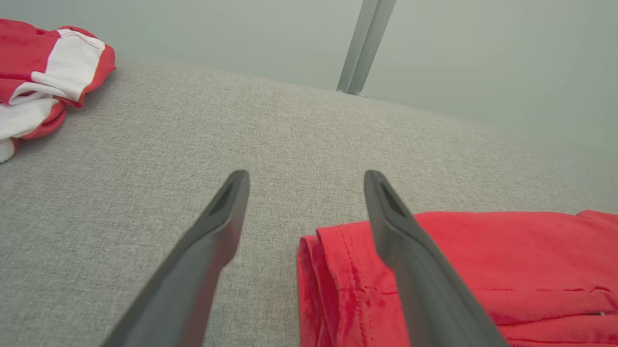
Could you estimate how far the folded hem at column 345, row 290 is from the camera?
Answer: 134mm
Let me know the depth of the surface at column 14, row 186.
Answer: 170mm
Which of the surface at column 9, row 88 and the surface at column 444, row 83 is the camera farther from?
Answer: The surface at column 444, row 83
